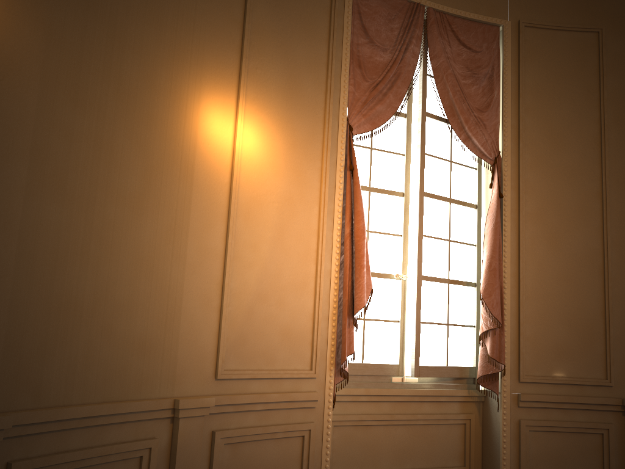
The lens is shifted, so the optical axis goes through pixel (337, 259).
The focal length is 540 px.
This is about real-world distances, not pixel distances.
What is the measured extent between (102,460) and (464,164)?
3217 millimetres

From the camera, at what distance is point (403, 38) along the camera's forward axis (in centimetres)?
392

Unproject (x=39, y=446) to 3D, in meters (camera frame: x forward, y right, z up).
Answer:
(2.09, -1.15, -0.72)

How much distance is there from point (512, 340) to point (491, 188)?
114 cm

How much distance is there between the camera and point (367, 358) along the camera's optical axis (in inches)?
149

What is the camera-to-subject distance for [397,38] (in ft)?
12.9

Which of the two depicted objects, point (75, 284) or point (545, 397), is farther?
point (545, 397)

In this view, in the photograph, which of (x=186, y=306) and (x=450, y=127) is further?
(x=450, y=127)

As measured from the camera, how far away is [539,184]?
4137 mm

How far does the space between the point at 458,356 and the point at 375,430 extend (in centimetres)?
84

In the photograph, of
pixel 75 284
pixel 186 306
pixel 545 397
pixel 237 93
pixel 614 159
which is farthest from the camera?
pixel 614 159

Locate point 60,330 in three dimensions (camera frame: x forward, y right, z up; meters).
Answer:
(2.18, -1.12, -0.29)

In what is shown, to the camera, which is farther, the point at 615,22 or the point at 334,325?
the point at 615,22

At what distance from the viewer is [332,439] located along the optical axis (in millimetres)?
3613

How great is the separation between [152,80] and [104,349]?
4.26ft

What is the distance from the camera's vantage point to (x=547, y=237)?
4.08 meters

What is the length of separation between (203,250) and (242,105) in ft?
2.88

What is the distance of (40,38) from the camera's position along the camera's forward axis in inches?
83.4

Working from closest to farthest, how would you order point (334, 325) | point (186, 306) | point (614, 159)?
point (186, 306) → point (334, 325) → point (614, 159)

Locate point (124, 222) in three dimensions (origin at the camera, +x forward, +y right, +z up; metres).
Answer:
(2.47, -0.97, 0.17)

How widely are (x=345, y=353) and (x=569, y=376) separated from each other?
1773 mm

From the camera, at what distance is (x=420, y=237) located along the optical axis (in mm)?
3914

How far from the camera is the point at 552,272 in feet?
13.3
